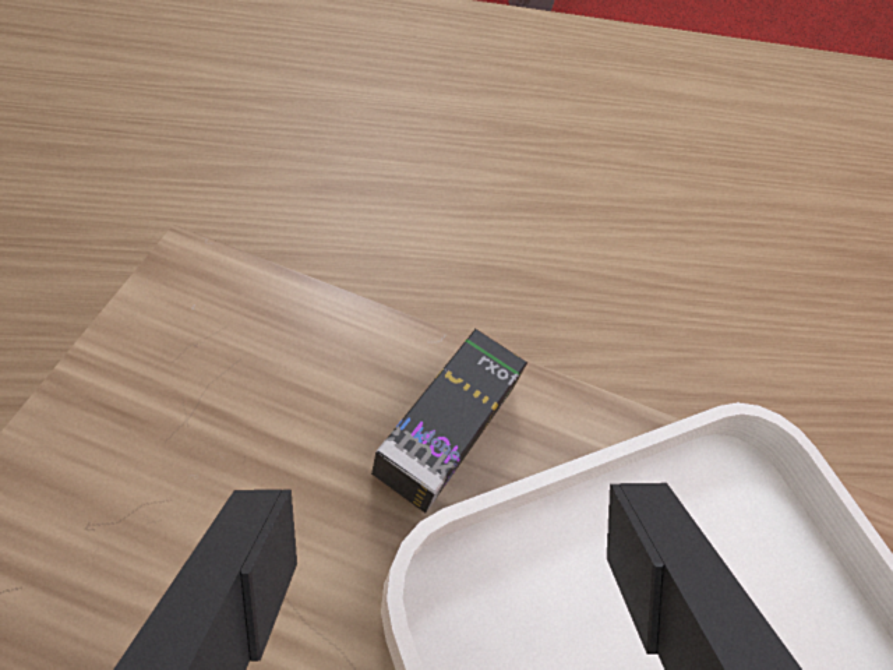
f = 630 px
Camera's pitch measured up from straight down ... 34°
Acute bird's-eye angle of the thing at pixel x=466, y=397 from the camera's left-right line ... 56°
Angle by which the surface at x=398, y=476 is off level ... 89°
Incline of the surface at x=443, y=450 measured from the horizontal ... 0°
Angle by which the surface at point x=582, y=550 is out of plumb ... 90°
